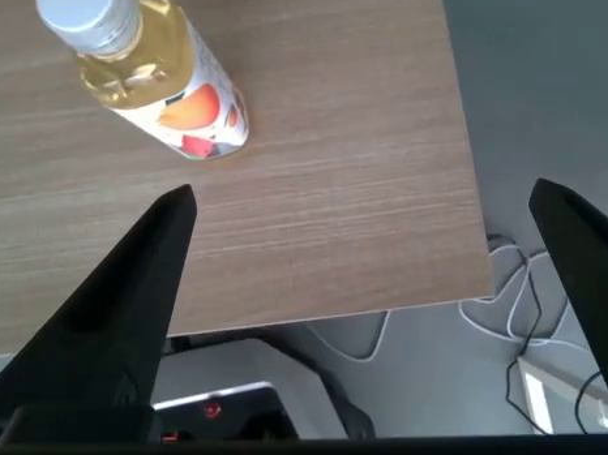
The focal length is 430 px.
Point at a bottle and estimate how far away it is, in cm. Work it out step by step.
Location: (152, 72)
Edges: (96, 97), (193, 28)
Size in pixels = sqrt((193 - 96)^2 + (97 - 28)^2) = 119 px
Physical size: about 6.7 cm
Depth = focal length * physical size / size in pixels = 430 * 6.7 / 119 = 24.2 cm
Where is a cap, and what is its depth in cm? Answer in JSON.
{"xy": [90, 13], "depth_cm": 19.4}
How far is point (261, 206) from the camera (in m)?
0.37
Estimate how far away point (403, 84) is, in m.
0.38
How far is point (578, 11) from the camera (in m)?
1.14
